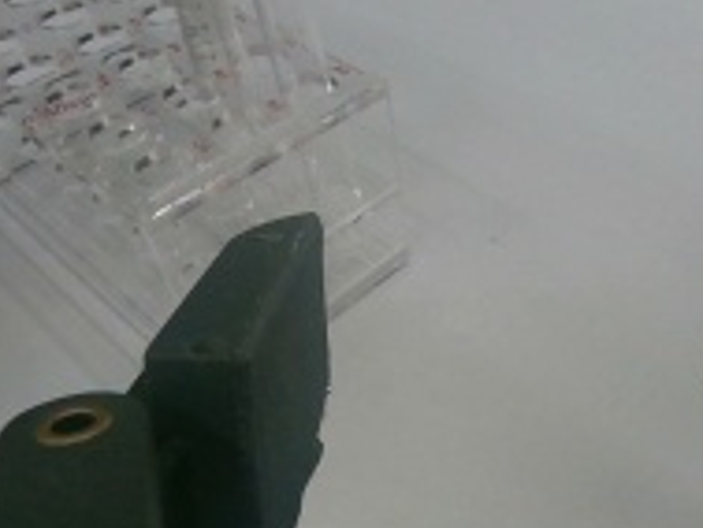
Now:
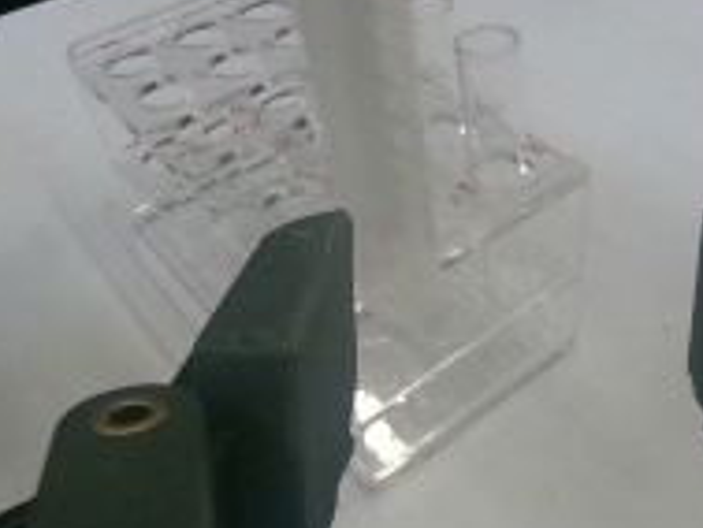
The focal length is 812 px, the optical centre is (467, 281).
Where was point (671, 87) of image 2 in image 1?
[504, 34]
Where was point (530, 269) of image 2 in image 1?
[353, 187]
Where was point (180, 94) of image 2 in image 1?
[9, 47]
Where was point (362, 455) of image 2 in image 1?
hidden
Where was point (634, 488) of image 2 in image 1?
[459, 375]
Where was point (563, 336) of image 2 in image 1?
[395, 251]
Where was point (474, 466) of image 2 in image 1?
hidden
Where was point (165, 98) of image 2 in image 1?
out of view
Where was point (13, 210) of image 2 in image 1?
out of view
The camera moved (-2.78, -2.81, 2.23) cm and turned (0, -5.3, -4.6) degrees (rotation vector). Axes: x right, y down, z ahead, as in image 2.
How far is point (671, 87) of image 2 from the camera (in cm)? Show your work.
Match in image 1: (504, 34)
Lens distortion: small
Corrected for the turn = (504, 34) rotated by (0, 5.3, 4.6) degrees = (600, 38)
Disparity in x = 600 − 671 = -71 px
Pixels from centre = 600 − 467 = 133 px
Depth = (focal length × move right − pixels from centre × move ahead) / disparity = (812 × (-2.78) − 133 × 2.23) / (-71) = (-2257.36 − 296.59) / (-71) = -2553.95 / (-71) = 36.0 cm
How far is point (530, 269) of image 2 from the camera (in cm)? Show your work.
Match in image 1: (353, 187)
Lens distortion: small
Corrected for the turn = (353, 187) rotated by (0, 5.3, 4.6) degrees = (437, 182)
Disparity in x = 437 − 530 = -93 px
Pixels from centre = 437 − 467 = -30 px
Depth = (focal length × move right − pixels from centre × move ahead) / disparity = (812 × (-2.78) − (-30) × 2.23) / (-93) = (-2257.36 − (-66.9)) / (-93) = -2190.46 / (-93) = 23.6 cm
